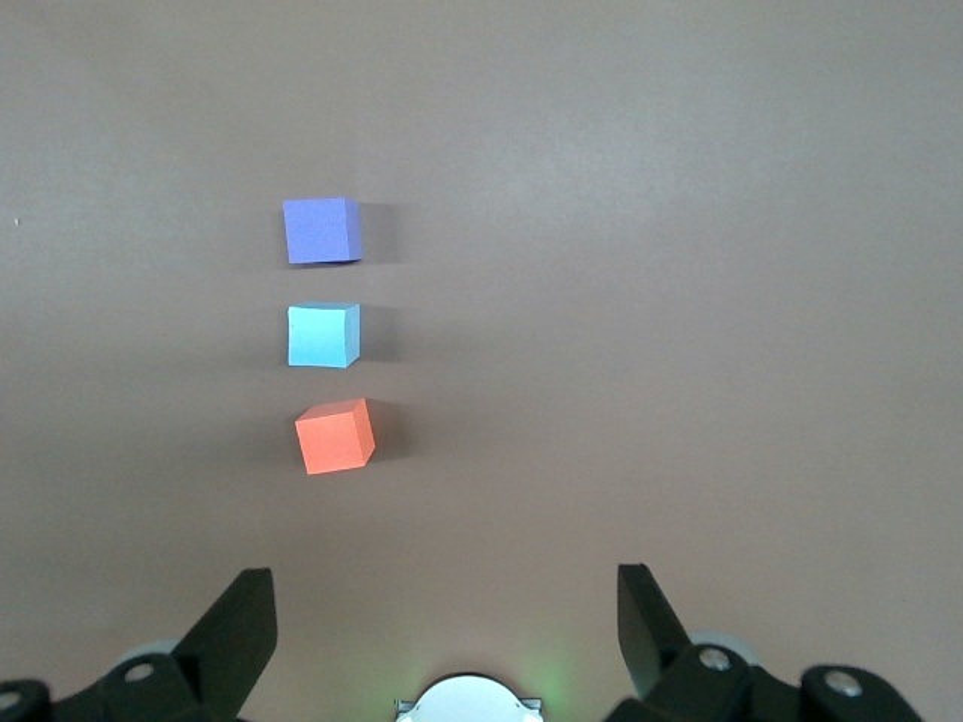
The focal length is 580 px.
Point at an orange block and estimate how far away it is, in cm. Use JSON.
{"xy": [336, 436], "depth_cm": 60.7}
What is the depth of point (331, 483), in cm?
68.3
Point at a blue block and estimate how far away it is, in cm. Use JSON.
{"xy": [322, 330], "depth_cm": 58.3}
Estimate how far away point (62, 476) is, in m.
0.685
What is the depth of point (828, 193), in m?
0.605
